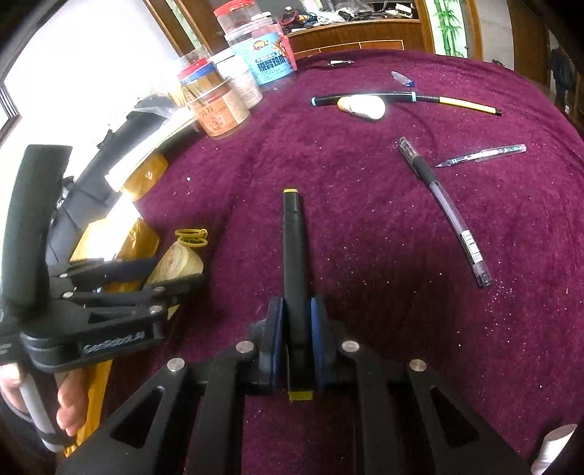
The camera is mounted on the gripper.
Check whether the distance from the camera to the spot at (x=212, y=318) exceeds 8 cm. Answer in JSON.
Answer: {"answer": true}
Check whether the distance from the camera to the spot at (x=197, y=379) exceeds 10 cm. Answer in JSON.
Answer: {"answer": false}
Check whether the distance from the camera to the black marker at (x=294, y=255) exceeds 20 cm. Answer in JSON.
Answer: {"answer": false}
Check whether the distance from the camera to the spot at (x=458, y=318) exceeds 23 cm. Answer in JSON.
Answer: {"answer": false}
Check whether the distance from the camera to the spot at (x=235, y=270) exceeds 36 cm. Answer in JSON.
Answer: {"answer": false}
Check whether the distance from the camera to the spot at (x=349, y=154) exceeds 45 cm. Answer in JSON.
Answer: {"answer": false}
